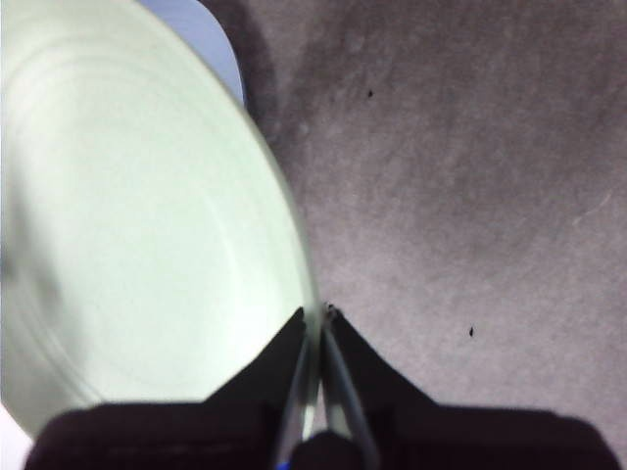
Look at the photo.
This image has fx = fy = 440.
**Question:** I need to know which of the spot at (x=554, y=299) and the spot at (x=172, y=67) is farther from the camera.
1) the spot at (x=172, y=67)
2) the spot at (x=554, y=299)
**Answer:** 2

**Question:** Is the spot at (x=302, y=370) set back farther from the camera than the spot at (x=537, y=172)?
1) Yes
2) No
**Answer:** 2

**Question:** Estimate how far the spot at (x=537, y=172) lies from the spot at (x=302, y=370) in the physical scene.
1) 10.9 cm
2) 5.7 cm
3) 21.0 cm
**Answer:** 3

